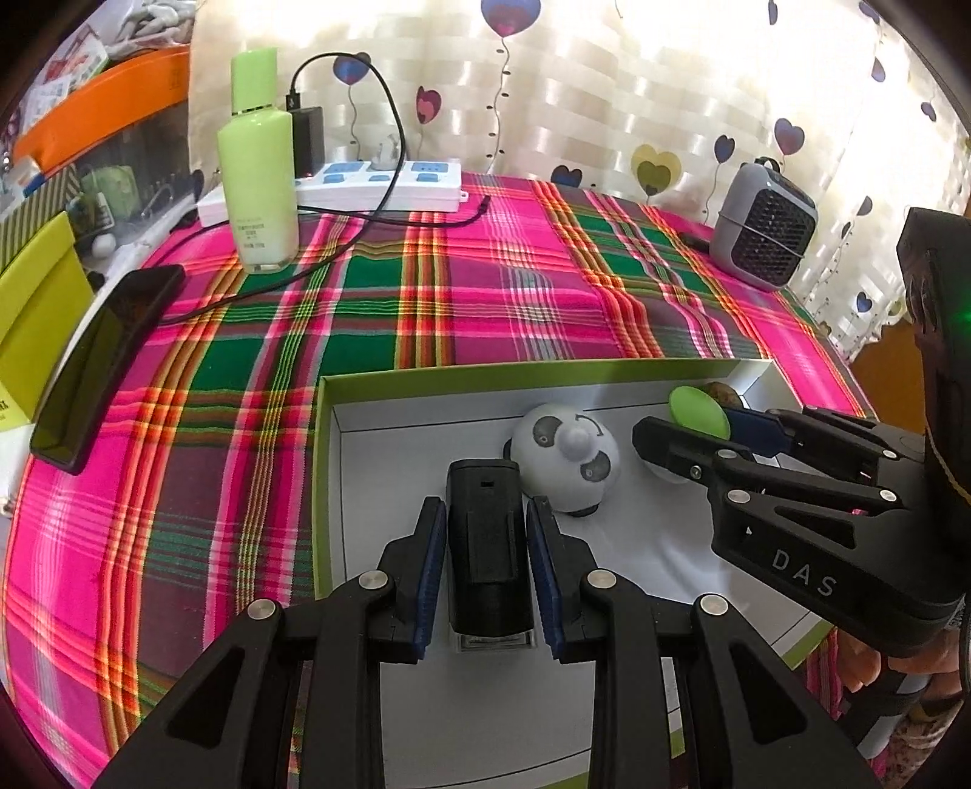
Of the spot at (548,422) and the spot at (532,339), the spot at (548,422) is higher.
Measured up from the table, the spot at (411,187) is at 0.021 meters.
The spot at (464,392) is 0.021 meters above the table.
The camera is 0.134 meters above the table.
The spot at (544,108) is 0.089 meters above the table.
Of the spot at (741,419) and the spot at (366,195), the spot at (366,195) is lower.
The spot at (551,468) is 0.017 meters above the table.
